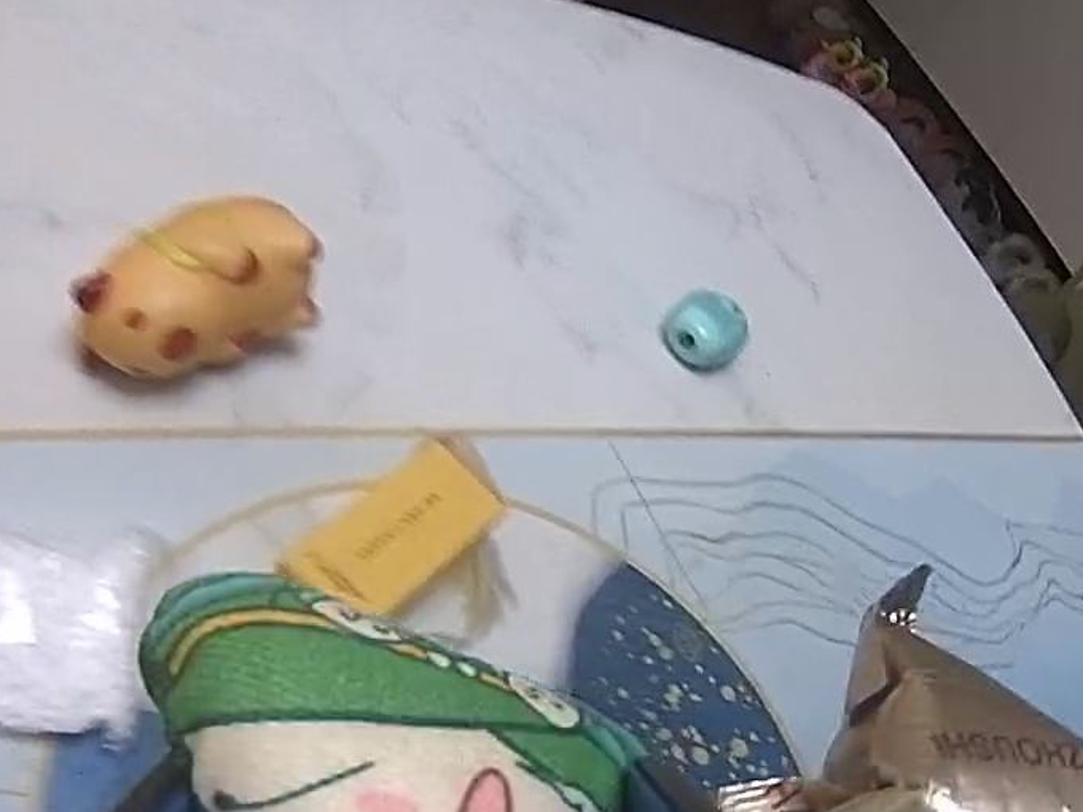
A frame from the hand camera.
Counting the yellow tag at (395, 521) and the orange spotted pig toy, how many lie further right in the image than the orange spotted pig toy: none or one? one
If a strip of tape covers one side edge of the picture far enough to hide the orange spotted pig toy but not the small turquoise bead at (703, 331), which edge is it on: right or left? left
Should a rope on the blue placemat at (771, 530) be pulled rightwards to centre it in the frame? no
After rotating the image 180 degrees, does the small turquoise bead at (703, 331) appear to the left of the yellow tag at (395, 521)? yes
